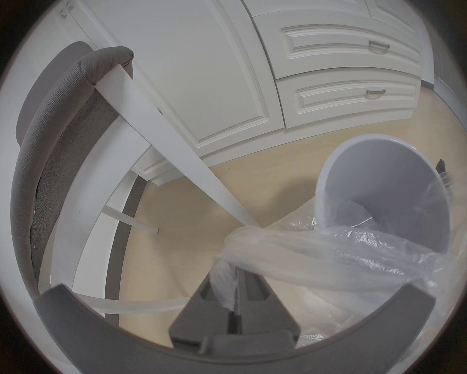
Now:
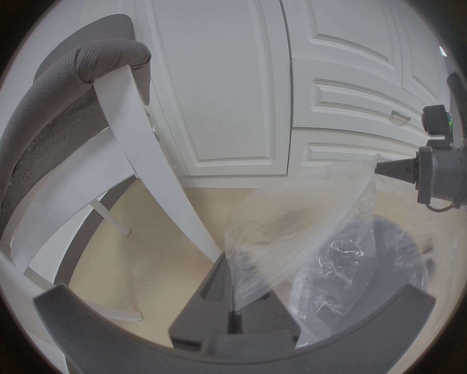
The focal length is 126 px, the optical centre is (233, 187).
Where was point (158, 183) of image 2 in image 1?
[171, 148]
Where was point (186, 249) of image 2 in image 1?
[214, 225]
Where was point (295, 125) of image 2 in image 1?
[277, 76]
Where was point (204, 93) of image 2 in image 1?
[181, 76]
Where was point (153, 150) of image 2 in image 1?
[160, 122]
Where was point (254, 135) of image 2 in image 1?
[242, 98]
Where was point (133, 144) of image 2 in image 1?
[143, 121]
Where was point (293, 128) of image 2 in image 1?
[276, 80]
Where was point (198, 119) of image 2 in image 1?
[185, 103]
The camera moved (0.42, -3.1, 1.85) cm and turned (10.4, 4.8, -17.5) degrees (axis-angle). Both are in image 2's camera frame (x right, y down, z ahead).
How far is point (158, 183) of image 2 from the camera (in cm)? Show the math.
Same point in image 1: (171, 148)
Lens distortion: too large to triangulate
Depth: about 9.4 cm
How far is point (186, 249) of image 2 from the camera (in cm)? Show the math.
Same point in image 1: (214, 225)
Lens distortion: too large to triangulate
Depth: about 37.8 cm
